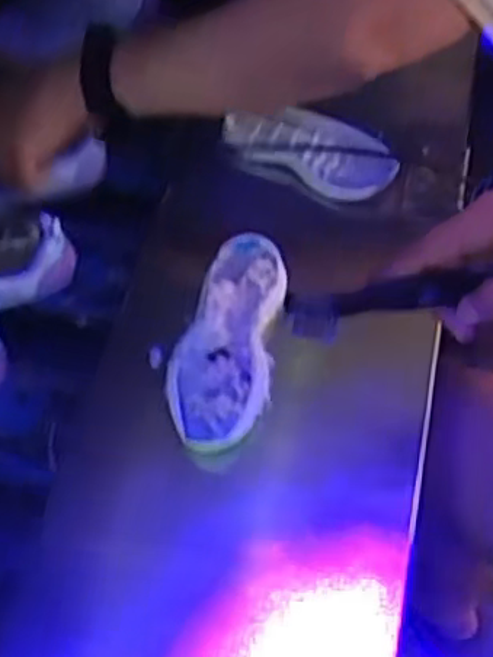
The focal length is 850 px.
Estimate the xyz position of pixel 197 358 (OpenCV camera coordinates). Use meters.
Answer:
(-0.035, 0.021, 0.615)

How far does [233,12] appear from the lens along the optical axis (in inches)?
22.82

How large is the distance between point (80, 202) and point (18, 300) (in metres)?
0.13

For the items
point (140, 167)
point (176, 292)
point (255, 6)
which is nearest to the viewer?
point (255, 6)

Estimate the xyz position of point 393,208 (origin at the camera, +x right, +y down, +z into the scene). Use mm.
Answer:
(128, -105, 733)

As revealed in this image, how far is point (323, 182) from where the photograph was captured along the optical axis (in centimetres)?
73.3

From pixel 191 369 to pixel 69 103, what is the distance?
231mm

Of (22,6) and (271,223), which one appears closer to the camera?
(271,223)

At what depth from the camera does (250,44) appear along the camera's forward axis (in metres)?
0.59

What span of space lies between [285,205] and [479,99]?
0.662 ft

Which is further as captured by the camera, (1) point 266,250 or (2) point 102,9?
(2) point 102,9

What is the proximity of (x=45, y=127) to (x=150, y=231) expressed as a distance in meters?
0.16

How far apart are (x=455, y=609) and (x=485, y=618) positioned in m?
0.05

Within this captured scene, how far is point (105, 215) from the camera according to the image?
0.79m

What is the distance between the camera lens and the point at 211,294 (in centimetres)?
63.2

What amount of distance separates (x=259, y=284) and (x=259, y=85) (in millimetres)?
149

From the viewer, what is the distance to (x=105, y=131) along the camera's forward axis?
68.9 centimetres

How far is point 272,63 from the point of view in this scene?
1.963ft

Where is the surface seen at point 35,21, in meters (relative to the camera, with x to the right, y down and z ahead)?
(-0.222, -0.326, 0.913)

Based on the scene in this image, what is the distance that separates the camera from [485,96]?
0.75m

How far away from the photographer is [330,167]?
28.23 inches

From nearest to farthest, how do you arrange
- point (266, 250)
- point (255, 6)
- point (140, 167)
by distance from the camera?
1. point (255, 6)
2. point (266, 250)
3. point (140, 167)

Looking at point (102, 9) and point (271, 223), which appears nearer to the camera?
point (271, 223)
